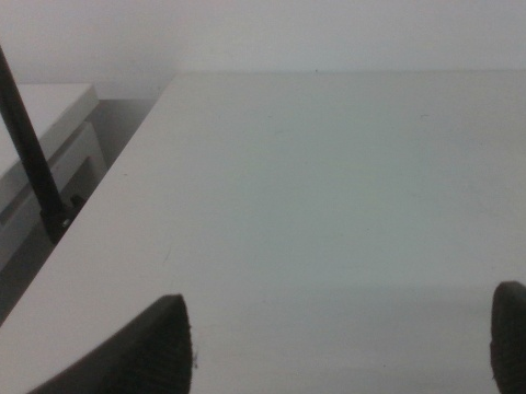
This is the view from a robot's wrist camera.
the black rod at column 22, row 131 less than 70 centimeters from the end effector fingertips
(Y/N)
Y
